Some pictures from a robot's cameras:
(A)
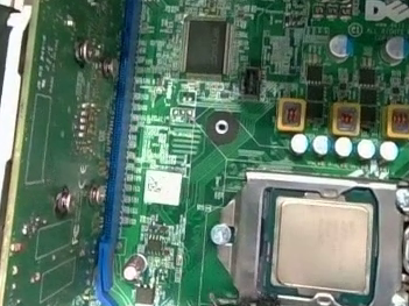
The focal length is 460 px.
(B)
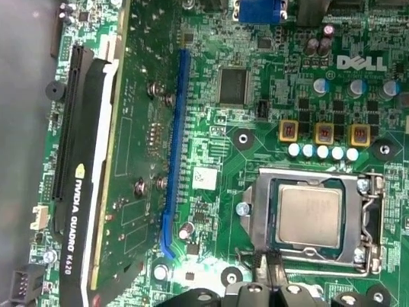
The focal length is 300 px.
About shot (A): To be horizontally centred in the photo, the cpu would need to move left.
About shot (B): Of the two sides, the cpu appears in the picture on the right.
